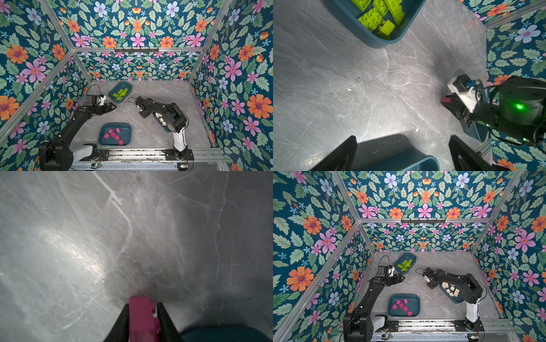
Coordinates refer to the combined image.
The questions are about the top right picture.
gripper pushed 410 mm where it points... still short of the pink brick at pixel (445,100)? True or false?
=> False.
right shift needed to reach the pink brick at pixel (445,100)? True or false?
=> True.
